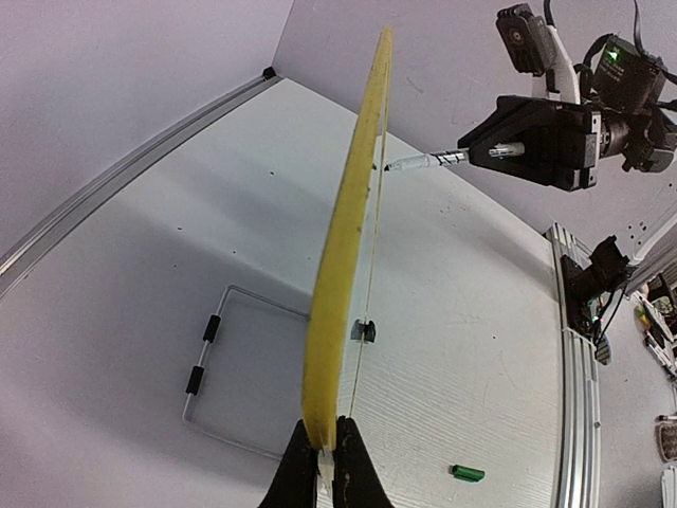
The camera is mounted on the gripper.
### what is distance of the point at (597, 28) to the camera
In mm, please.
I'd say 443 mm.

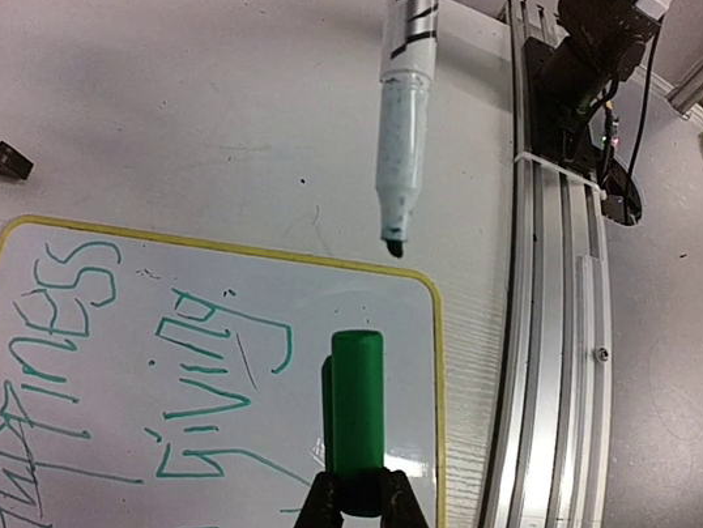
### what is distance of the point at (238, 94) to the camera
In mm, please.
I'd say 329 mm.

